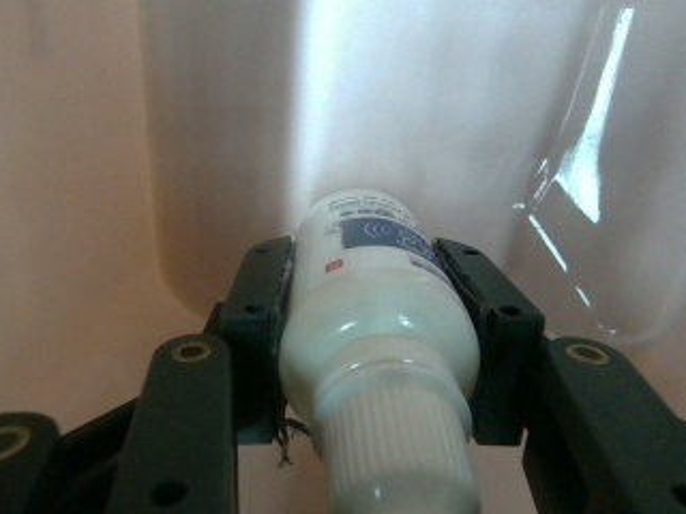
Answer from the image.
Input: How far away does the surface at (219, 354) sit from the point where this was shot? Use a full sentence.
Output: The distance from the camera to the surface at (219, 354) comes out to 7.0cm.
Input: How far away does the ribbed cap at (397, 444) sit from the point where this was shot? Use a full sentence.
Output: The distance from the camera to the ribbed cap at (397, 444) comes out to 5.7cm.
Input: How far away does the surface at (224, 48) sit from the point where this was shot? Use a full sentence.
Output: The distance from the camera to the surface at (224, 48) comes out to 10.4cm.
